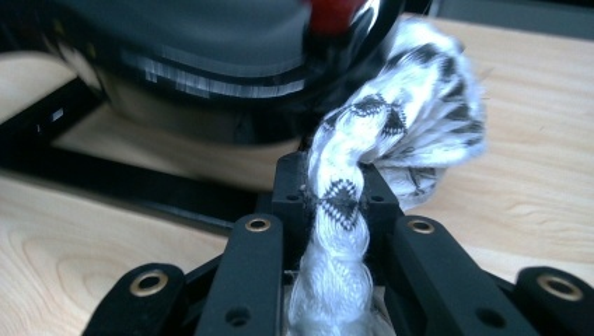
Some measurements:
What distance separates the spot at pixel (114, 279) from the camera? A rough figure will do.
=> 159 mm.
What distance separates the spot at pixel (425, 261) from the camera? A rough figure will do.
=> 60 mm.
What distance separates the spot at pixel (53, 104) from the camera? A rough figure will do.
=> 253 mm.
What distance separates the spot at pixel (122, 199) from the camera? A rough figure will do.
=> 191 mm.
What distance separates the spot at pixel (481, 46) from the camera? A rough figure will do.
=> 352 mm.
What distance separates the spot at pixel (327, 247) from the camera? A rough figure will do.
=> 74 mm.
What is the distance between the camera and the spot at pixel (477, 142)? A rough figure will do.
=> I'd estimate 109 mm.
